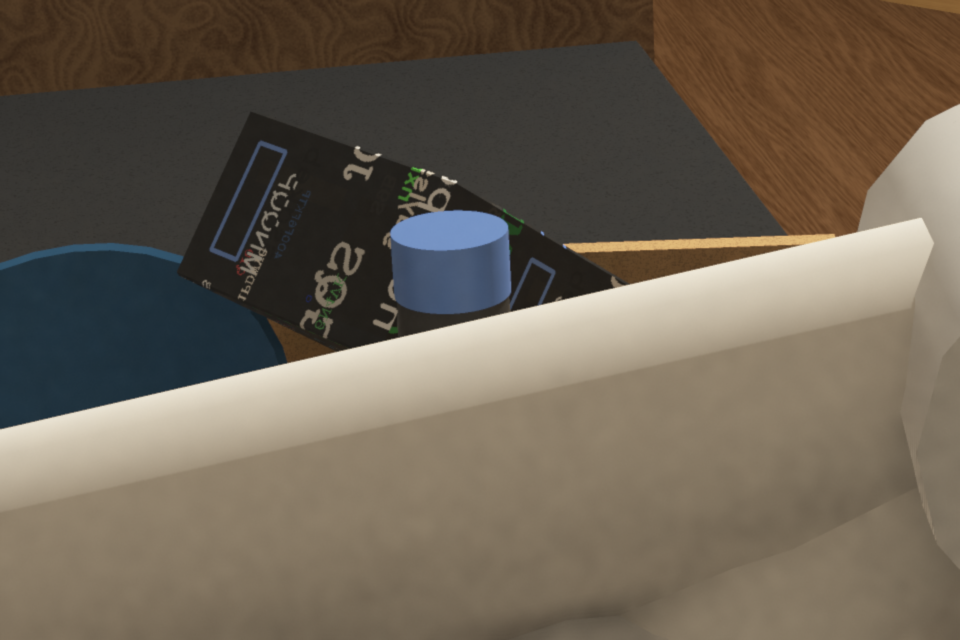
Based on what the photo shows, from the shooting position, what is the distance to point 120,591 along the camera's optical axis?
52.6 cm

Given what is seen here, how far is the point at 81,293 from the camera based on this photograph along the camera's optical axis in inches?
34.61

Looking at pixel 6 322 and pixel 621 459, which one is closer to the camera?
pixel 621 459

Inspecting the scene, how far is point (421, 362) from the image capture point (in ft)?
1.730

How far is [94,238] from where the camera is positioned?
1.368m

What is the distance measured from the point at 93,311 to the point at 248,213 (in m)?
0.100

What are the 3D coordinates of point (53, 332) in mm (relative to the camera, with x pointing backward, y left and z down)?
(-884, 145, 4)

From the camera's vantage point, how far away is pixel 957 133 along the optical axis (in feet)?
1.774

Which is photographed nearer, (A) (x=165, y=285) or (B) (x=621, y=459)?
(B) (x=621, y=459)

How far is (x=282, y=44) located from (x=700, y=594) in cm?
115.9

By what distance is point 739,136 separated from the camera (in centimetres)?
349.4

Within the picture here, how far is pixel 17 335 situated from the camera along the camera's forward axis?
88.2 cm

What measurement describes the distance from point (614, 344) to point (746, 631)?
0.063 m

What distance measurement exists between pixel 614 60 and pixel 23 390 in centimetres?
81.0

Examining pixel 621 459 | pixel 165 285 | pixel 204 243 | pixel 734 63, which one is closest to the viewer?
pixel 621 459

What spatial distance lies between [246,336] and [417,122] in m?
0.693

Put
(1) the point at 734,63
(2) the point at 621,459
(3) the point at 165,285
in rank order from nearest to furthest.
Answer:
(2) the point at 621,459
(3) the point at 165,285
(1) the point at 734,63

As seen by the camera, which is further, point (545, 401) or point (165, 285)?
point (165, 285)

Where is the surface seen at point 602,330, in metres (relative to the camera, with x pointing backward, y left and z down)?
(-0.519, -0.025, 0.002)

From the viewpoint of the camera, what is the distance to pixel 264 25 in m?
1.638

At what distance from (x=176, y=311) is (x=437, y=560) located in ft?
1.218

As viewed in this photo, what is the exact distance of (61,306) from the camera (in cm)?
88.1

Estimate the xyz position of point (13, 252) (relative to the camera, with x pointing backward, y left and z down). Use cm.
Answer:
(-135.4, 24.4, -3.5)
